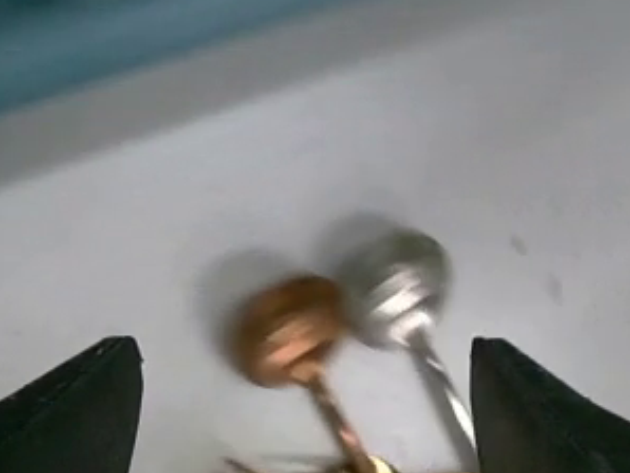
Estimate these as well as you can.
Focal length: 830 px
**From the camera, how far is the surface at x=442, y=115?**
About 13.4 inches.

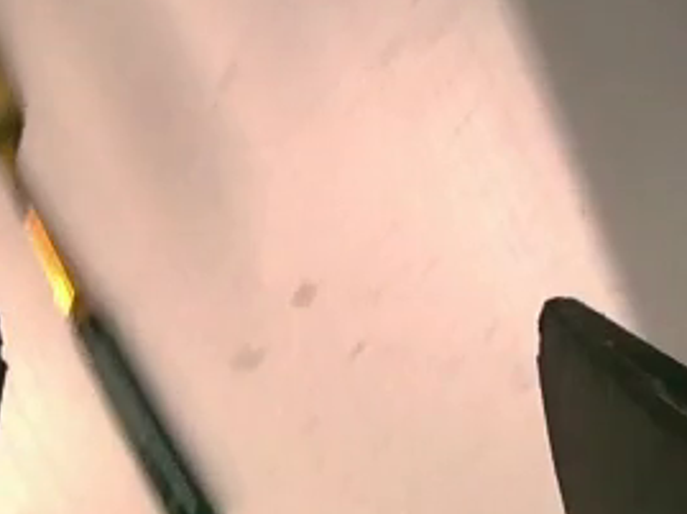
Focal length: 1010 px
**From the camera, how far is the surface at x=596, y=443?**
About 4.8 inches.

